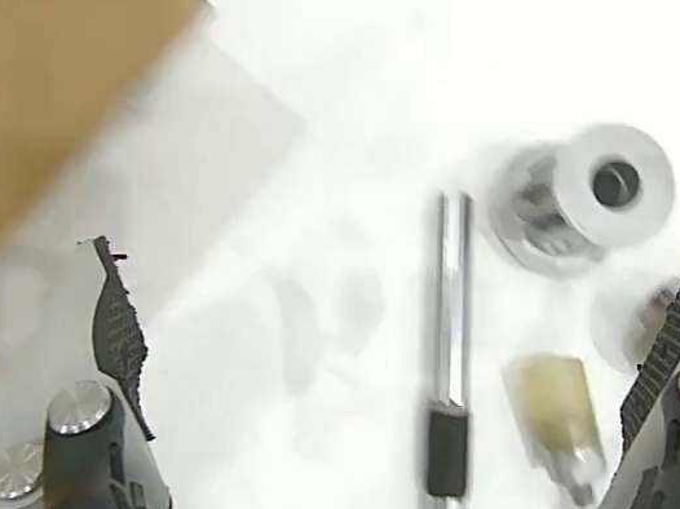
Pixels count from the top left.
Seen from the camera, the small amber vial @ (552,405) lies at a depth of 249 millimeters.
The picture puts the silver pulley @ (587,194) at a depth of 220 millimeters.
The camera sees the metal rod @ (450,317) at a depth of 267 millimeters.
